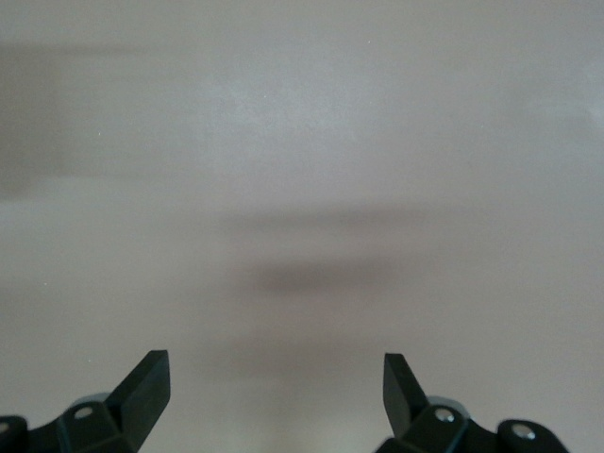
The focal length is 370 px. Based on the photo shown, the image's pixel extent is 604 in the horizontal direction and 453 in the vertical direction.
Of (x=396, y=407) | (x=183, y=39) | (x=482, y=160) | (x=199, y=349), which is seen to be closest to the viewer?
(x=396, y=407)

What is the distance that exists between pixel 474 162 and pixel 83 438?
547 mm

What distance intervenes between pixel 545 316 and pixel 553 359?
7.6 cm

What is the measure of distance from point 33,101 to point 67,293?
0.917ft

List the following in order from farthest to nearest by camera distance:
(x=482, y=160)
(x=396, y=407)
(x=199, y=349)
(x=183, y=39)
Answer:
(x=199, y=349), (x=482, y=160), (x=183, y=39), (x=396, y=407)

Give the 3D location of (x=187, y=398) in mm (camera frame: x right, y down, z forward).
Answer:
(-188, 275, 584)

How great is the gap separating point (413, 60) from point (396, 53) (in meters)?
0.03

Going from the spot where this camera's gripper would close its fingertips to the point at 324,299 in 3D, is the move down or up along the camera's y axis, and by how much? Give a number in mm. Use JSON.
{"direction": "down", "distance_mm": 50}

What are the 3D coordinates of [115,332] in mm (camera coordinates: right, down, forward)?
(-293, 163, 563)

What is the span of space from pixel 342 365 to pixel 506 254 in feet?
1.00

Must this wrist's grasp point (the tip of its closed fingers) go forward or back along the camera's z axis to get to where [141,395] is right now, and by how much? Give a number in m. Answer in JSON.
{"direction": "back", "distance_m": 0.041}

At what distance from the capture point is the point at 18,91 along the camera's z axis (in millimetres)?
500

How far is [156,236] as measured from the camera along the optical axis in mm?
538

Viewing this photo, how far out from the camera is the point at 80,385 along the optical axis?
57.8cm

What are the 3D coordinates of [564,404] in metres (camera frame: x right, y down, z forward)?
(0.427, 0.290, 0.594)

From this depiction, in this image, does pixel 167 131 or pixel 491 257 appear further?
pixel 491 257

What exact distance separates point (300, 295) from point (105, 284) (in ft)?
0.97

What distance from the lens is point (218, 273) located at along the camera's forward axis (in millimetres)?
548

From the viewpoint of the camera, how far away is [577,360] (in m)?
0.58

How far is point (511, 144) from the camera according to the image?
521 millimetres

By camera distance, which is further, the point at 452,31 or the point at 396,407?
the point at 452,31

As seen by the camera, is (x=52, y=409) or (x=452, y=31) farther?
(x=52, y=409)

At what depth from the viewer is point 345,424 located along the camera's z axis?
1.953ft

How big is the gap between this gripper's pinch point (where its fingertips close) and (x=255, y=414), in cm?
49.6

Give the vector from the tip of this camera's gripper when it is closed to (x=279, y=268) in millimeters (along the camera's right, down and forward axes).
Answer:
(-26, 1, 384)

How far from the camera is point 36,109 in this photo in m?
0.51

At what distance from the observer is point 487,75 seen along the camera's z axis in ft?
1.65
